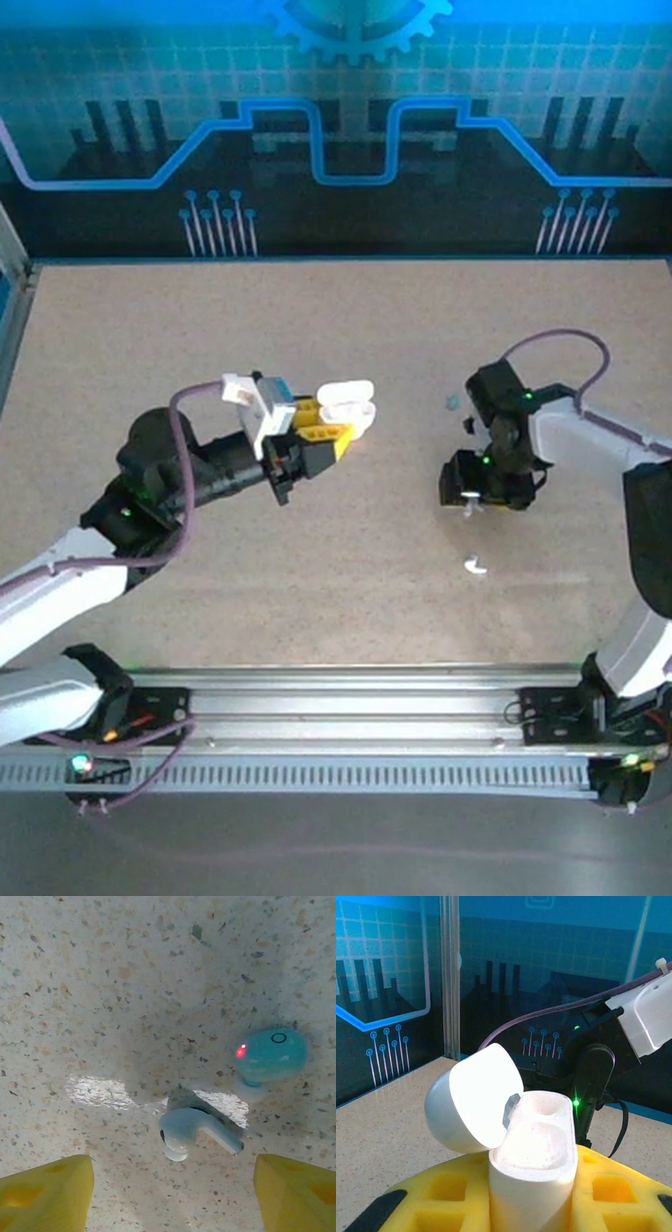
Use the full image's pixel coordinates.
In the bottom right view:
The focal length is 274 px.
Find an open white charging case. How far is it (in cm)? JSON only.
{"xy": [534, 1148], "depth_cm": 6.9}
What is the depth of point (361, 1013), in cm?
60.9
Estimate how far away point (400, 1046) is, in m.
0.73
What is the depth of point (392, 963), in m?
0.65
